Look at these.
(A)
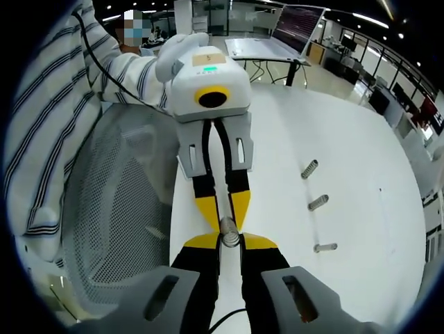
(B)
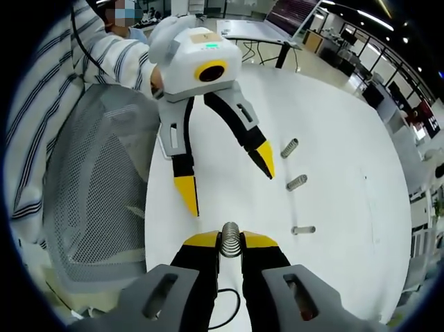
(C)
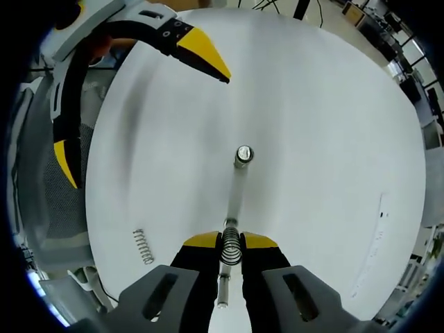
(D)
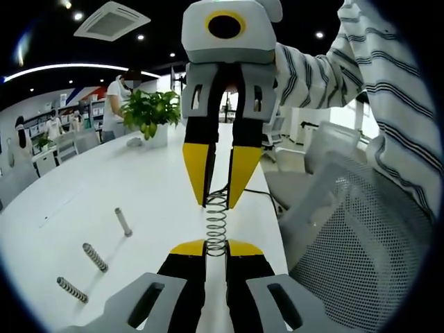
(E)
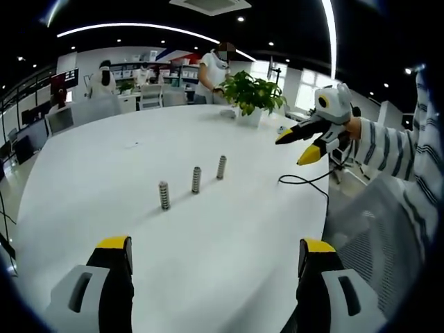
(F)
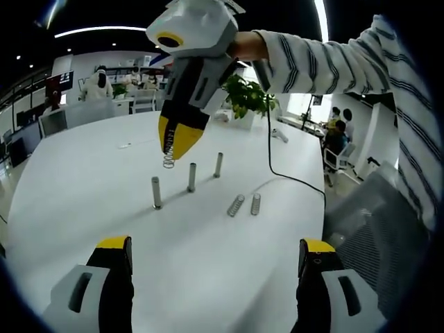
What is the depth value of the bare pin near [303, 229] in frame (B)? Somewhere near 20.4 cm.
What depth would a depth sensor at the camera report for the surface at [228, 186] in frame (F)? 32.0 cm, roughly.
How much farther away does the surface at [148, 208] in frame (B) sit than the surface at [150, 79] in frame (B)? Approximately 8.8 cm.
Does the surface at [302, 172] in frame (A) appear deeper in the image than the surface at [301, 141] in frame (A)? no
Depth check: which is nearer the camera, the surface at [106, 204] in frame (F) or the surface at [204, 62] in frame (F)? The surface at [204, 62] in frame (F) is in front.
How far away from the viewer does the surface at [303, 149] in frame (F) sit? It's roughly 75.4 cm from the lens.
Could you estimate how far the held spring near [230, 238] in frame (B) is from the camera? 10.7 cm or so.
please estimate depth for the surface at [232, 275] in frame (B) The camera is 19.9 cm from the surface at [232, 275] in frame (B).
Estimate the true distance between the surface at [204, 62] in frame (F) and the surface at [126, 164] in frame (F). Best guess: 31.3 cm.
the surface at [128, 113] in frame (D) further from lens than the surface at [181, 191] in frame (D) yes
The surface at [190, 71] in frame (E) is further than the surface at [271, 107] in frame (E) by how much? Looks like 399.4 cm.
